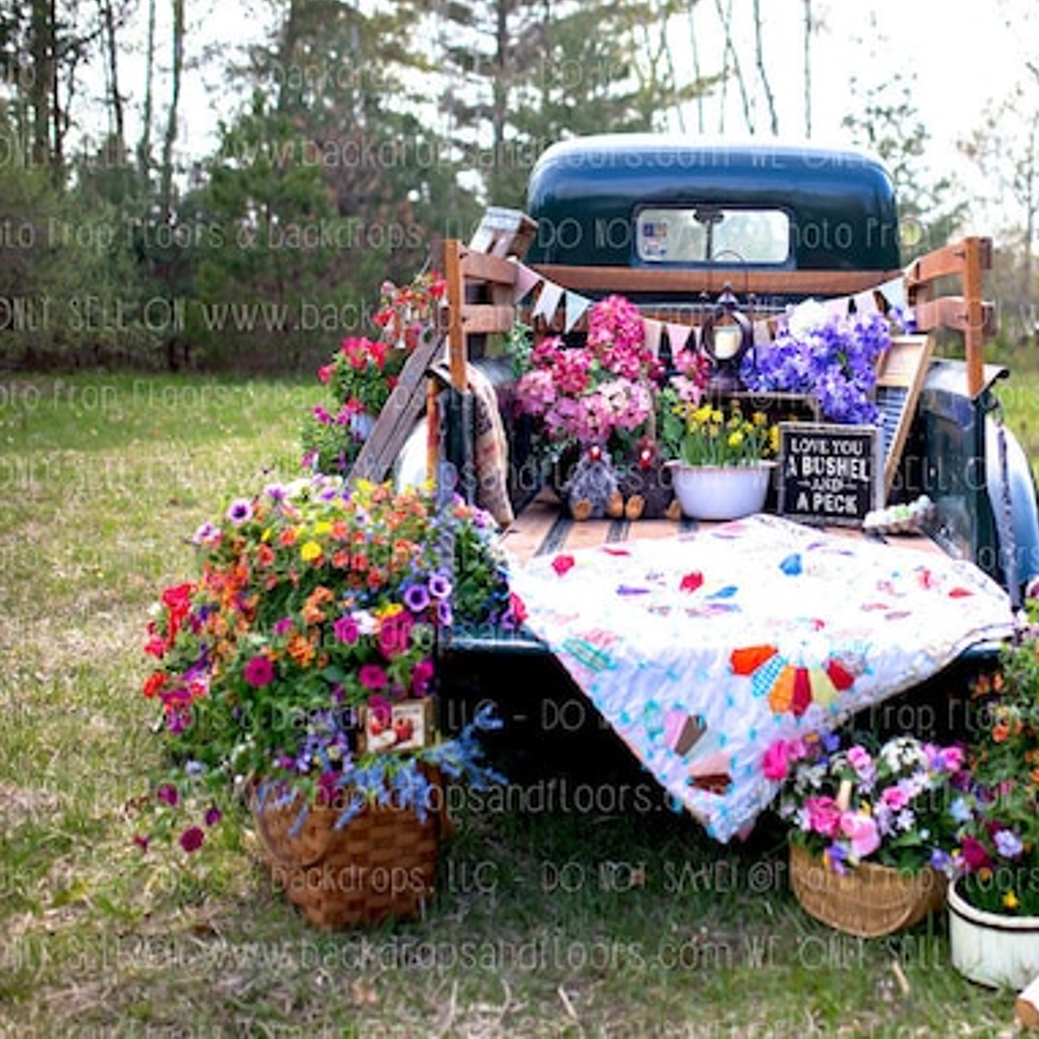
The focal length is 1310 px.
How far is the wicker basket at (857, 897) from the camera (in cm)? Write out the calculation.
Opposite edges: (788, 876), (943, 904)
Actual span ≈ 37.5 cm
Span in pixels = √((943 - 788)² + (904 - 876)²) = 158 px
Distance = focal length × actual span / span in pixels = 1310 × 37.5 / 158 = 310.9 cm
